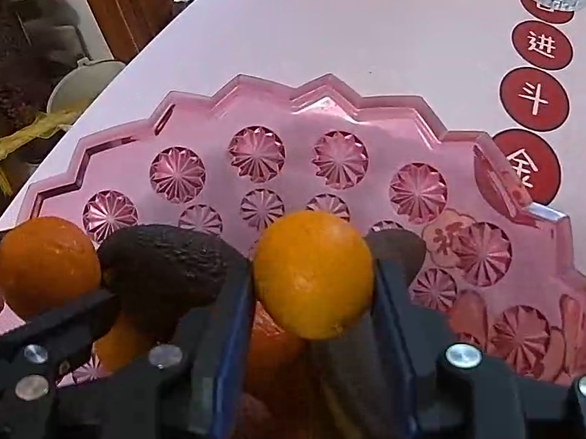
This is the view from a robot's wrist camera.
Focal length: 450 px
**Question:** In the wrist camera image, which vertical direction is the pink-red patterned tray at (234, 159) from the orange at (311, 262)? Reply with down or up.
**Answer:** up

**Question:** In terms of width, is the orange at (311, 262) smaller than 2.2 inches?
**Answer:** yes

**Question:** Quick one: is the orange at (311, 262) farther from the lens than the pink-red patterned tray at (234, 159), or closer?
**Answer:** closer

